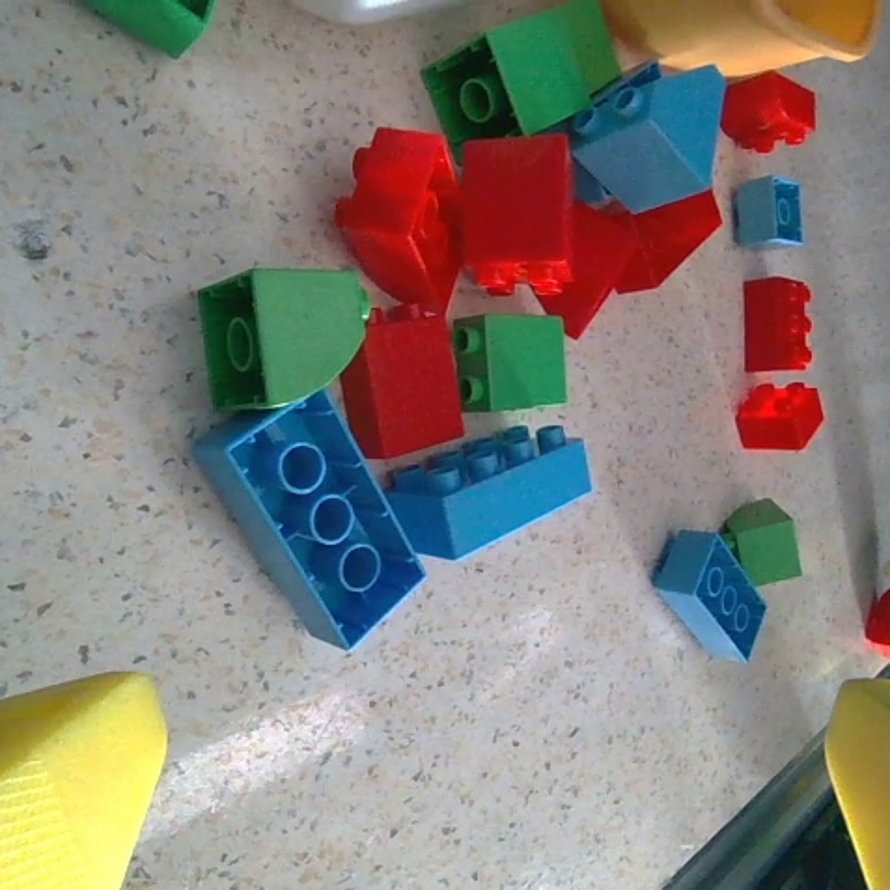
In the picture, would the blue lego at <286, 467> be moved right or left to get to the long blue brick at <700, 579>?
Answer: Right
To get to the green lego at <282, 331> in this view, which way must the long blue brick at <700, 579> slide, left or right?
Answer: Left
which way does the long blue brick at <700, 579> move in the image to get to the green lego at <282, 331>, up or down?
Answer: Up
To be at the long blue brick at <700, 579>, must the green lego at <282, 331> go farther from the camera or closer to it?
Answer: Farther
The blue lego at <286, 467> stays put while the long blue brick at <700, 579> is moved to it. Is that move closer to the camera or farther from the camera?
Answer: Closer
To reach the green lego at <282, 331> in this image, which way should the blue lego at <286, 467> go vertically?
Answer: Up
